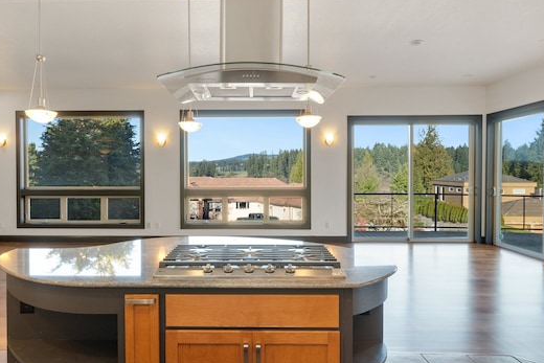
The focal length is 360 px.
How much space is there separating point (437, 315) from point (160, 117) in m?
5.39

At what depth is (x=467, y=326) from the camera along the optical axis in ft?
10.5

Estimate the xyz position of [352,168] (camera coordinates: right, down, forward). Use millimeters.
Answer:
(1483, -237, 6764)

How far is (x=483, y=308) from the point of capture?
11.9ft

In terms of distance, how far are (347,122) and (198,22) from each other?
381cm

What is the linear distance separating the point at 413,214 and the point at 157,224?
4.82m

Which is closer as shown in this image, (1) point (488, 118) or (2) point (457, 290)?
(2) point (457, 290)

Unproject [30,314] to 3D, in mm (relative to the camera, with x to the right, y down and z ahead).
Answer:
(-1368, 753, 1947)

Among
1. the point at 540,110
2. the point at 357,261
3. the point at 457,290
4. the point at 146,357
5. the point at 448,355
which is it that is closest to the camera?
the point at 146,357

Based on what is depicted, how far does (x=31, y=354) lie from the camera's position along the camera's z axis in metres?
1.82

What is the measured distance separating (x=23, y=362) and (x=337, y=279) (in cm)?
163

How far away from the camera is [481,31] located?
4.09 meters

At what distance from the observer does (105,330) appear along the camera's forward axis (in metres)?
2.03

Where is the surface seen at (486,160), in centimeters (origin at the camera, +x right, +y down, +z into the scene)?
(389, -38, 671)

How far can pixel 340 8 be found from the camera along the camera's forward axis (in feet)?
11.2

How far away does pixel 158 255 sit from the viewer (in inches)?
82.3

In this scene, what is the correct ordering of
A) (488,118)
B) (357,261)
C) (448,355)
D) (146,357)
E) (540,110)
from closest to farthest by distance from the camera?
(146,357) → (357,261) → (448,355) → (540,110) → (488,118)

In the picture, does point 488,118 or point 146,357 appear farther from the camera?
point 488,118

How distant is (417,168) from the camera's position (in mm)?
6794

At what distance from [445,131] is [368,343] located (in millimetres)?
5753

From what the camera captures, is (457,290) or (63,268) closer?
(63,268)

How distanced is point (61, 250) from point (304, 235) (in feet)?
16.4

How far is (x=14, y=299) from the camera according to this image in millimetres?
1911
